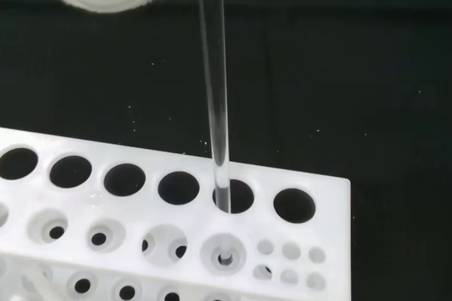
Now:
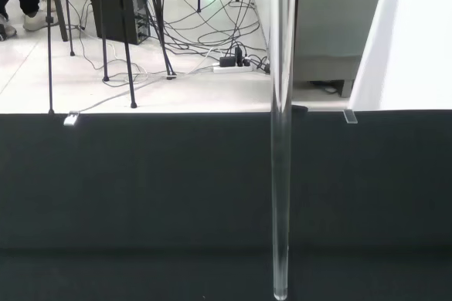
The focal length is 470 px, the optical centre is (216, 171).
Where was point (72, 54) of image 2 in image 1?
out of view
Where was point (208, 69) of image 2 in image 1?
out of view
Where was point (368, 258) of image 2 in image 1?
[369, 24]
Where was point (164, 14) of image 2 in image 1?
out of view
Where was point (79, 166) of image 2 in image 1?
out of view
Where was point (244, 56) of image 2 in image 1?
out of view
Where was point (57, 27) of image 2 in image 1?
out of view
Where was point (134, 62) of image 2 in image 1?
out of view
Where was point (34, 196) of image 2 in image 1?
out of view
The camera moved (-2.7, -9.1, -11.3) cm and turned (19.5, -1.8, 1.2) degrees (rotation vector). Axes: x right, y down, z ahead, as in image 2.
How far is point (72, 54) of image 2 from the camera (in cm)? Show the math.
Same point in image 1: out of view, so can't triangulate
Estimated depth ≈ 279.9 cm
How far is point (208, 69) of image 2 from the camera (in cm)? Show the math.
Same point in image 1: out of view, so can't triangulate
Estimated depth ≈ 262.7 cm
